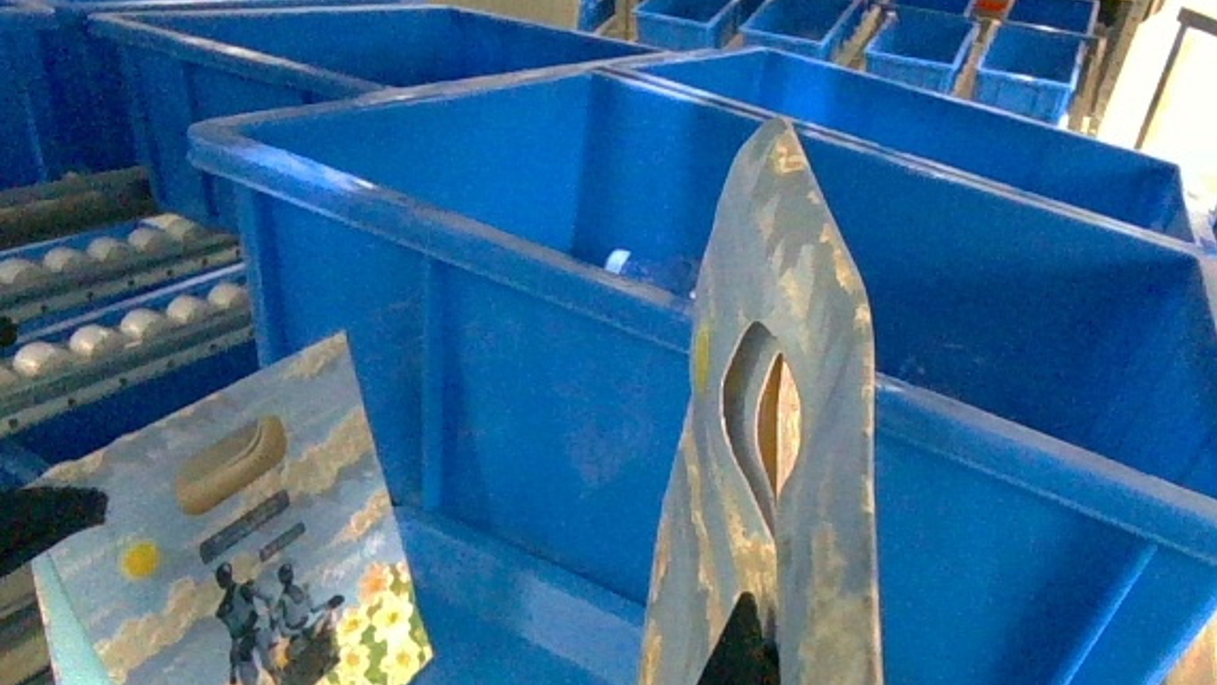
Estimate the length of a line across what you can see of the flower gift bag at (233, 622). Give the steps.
True size ≈ 12.9 cm
Edges: (56, 672), (408, 574)
Size in the image = √((408 - 56)² + (672 - 574)²) = 365 px
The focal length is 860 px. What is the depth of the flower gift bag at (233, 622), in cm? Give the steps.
Depth = focal length × true size / size in the image = 860 × 12.9 / 365 = 30.4 cm
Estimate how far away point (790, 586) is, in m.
0.080
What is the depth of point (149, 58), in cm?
70.1
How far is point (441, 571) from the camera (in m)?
0.418
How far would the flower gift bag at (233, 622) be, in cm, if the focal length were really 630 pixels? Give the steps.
Depth = focal length × true size / size in the image = 630 × 12.9 / 365 = 22.3 cm
